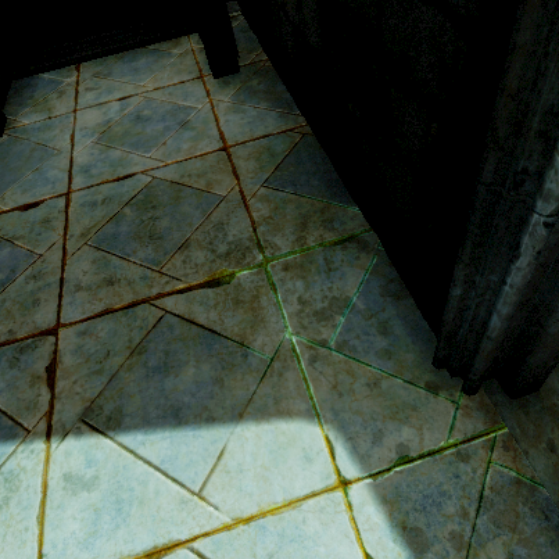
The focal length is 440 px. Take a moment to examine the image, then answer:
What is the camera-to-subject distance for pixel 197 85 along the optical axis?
154 inches

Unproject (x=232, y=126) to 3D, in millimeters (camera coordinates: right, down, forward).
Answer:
(-383, -1237, 3444)

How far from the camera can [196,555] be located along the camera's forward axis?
1.79 meters

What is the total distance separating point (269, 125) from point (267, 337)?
1.87 meters

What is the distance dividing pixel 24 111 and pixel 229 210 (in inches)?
105

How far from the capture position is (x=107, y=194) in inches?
124

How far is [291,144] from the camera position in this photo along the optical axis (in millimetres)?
3197

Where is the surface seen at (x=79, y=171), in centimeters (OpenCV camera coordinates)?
(-155, -85, 337)

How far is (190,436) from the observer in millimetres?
2050

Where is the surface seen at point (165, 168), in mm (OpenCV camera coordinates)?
(-852, -842, 3237)

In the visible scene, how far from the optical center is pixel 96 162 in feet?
11.2

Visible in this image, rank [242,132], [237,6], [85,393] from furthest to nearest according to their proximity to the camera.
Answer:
1. [237,6]
2. [242,132]
3. [85,393]

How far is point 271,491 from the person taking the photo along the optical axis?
1874mm

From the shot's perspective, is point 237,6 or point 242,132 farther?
point 237,6

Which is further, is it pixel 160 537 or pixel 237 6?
pixel 237 6

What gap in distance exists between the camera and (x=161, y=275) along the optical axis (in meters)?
2.63

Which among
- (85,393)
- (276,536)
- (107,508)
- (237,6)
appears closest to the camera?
(276,536)

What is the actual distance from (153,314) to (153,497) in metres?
0.90

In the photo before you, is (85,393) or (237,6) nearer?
(85,393)

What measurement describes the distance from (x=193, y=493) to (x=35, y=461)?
2.51ft

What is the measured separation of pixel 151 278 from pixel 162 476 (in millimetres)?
1095

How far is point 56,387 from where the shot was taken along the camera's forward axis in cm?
229

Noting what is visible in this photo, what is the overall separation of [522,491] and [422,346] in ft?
2.16
